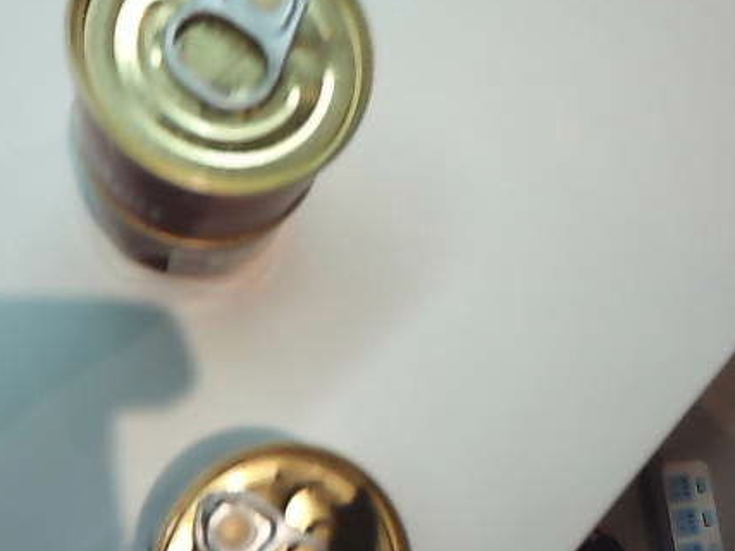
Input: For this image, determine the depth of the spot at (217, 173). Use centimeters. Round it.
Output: 13 centimetres
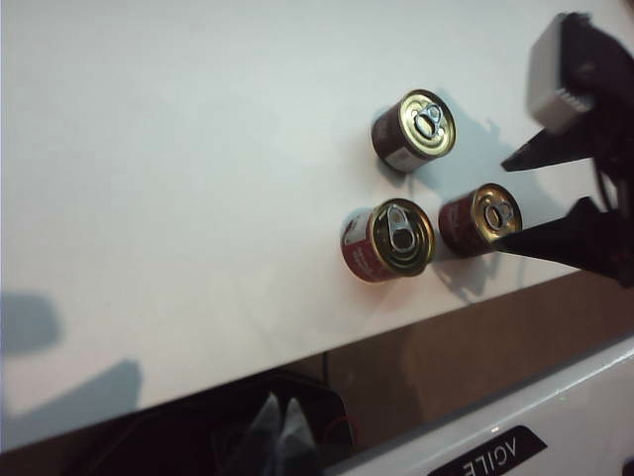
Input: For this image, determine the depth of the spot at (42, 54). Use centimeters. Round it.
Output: 25 centimetres
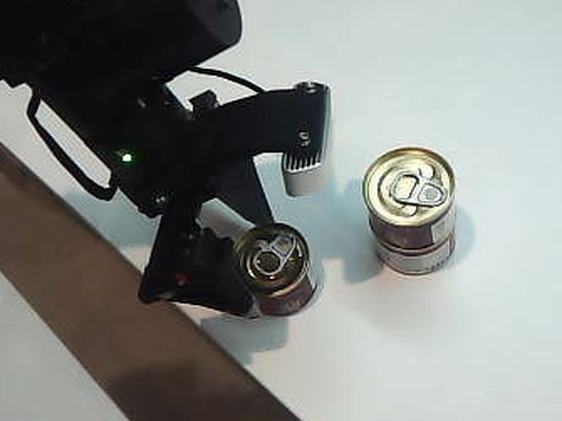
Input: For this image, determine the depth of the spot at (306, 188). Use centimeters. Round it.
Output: 42 centimetres
